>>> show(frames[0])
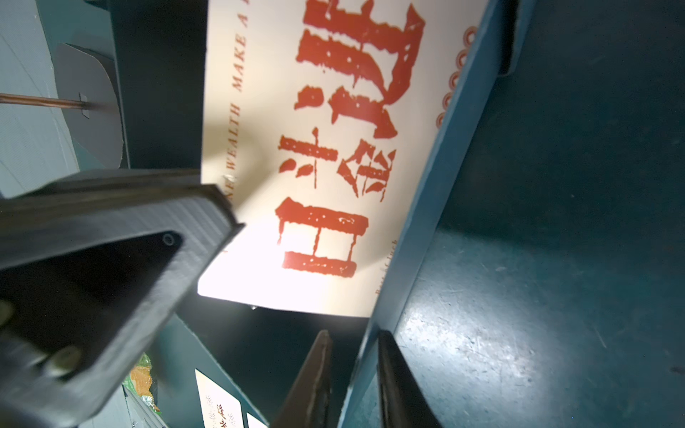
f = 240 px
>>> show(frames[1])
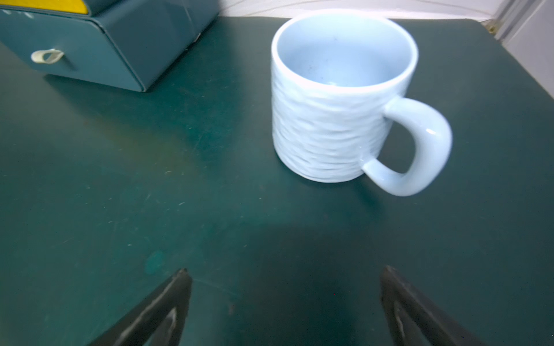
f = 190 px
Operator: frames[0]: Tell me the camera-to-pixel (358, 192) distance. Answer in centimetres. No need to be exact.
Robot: 10
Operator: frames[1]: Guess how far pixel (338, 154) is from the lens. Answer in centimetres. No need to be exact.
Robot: 14
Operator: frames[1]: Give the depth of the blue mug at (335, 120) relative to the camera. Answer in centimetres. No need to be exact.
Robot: 12
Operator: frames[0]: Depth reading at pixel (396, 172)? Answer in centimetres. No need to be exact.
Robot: 10
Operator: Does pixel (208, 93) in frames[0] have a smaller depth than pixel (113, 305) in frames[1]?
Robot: yes
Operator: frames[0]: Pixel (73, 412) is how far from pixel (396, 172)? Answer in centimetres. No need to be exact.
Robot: 13
